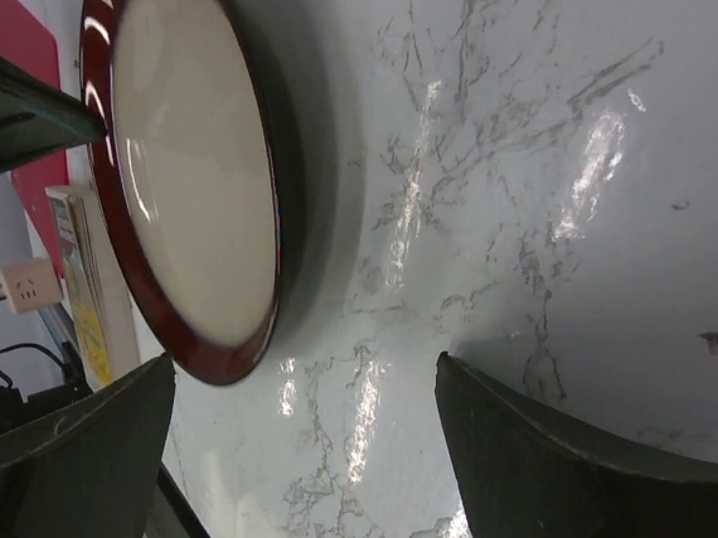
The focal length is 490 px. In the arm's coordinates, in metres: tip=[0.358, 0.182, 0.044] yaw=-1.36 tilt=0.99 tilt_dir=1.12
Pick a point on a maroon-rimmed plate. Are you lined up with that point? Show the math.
Maroon-rimmed plate: pixel (190, 182)
Going straight down, the gripper lands at: (386, 338)
Offset right in the image ≈ -0.126 m
Offset up in the image ≈ 0.045 m
Image right, in the arm's axes = (cos(yaw), sin(yaw)) = (cos(-1.36), sin(-1.36)) = (0.209, -0.978)
Image up, in the arm's axes = (-sin(yaw), cos(yaw)) = (0.978, 0.209)
Move = offset right × image right + offset up × image up = -0.126 × (0.209, -0.978) + 0.045 × (0.978, 0.209) = (0.018, 0.133) m
Goal = tip + move = (0.358, 0.182) + (0.018, 0.133) = (0.376, 0.315) m
Length of the move = √(0.018² + 0.133²) = 0.134 m
Lined up (within 0.02 m)? 0.134 ≥ 0.02, so no
